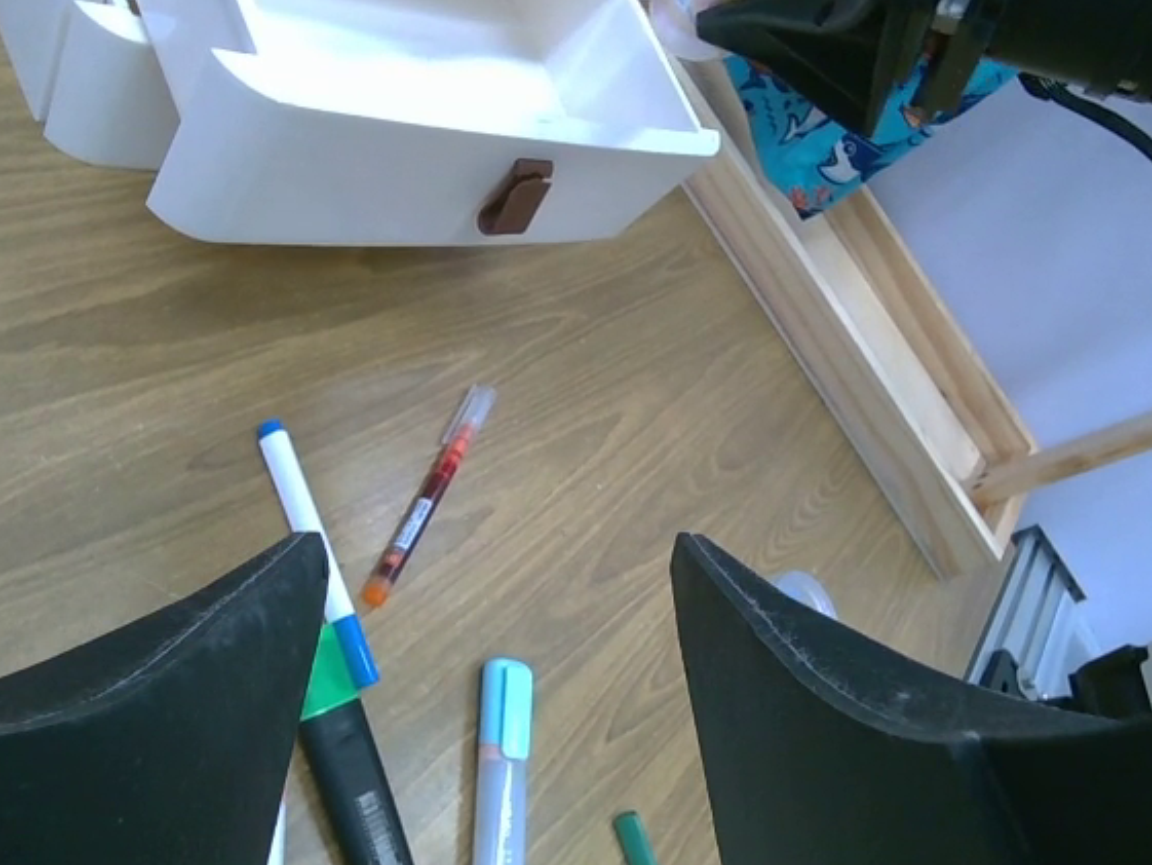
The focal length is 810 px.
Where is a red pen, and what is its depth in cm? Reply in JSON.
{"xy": [469, 420], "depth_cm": 42.9}
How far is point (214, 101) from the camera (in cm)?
24.7
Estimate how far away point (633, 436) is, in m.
0.52
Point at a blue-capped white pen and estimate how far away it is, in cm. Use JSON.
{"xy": [276, 448], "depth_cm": 35.3}
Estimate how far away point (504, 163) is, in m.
0.32
